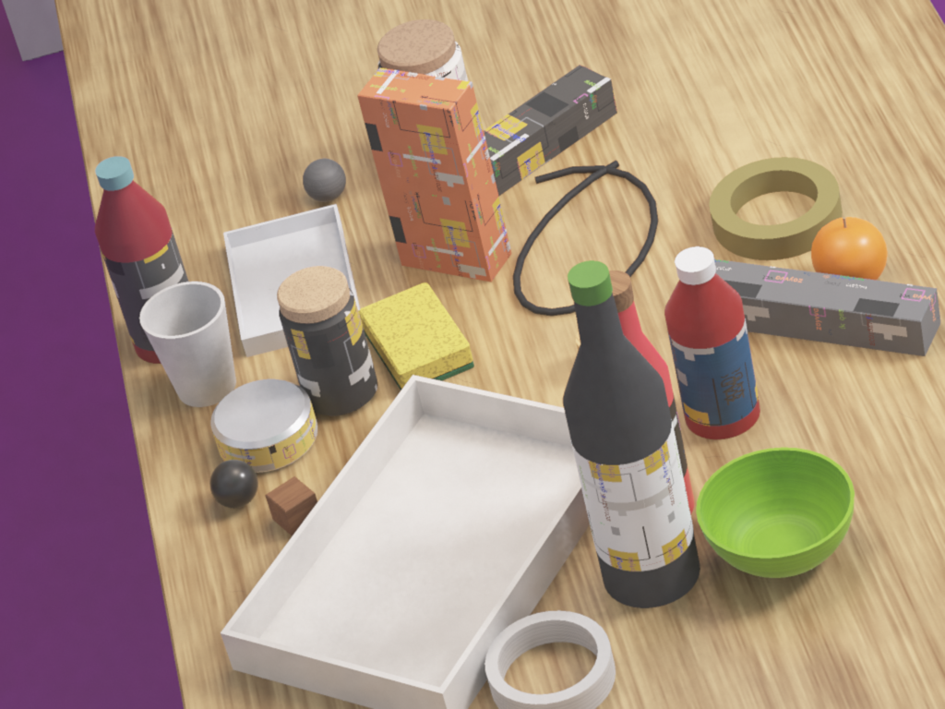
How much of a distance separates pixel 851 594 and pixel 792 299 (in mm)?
309

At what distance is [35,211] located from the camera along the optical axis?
4251 millimetres

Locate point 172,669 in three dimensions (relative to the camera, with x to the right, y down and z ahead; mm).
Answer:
(-342, 358, 3524)

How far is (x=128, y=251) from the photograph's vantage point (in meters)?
2.616

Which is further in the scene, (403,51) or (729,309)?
(403,51)

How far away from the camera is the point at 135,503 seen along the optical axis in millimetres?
3753

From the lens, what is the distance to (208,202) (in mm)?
2865

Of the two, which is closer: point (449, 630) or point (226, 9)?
point (449, 630)

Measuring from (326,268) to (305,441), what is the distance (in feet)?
0.474

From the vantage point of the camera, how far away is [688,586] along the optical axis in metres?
2.364

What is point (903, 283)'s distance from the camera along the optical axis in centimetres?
253.2

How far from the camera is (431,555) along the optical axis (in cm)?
244.6

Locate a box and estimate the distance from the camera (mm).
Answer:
(834, 307), 2525 mm

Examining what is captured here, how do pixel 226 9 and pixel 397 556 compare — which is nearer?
pixel 397 556

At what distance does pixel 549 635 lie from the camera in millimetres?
2348

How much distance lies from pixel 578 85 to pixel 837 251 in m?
0.372

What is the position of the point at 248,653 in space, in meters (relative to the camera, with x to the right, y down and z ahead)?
(-0.171, 0.228, 2.369)

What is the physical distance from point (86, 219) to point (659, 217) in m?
1.647
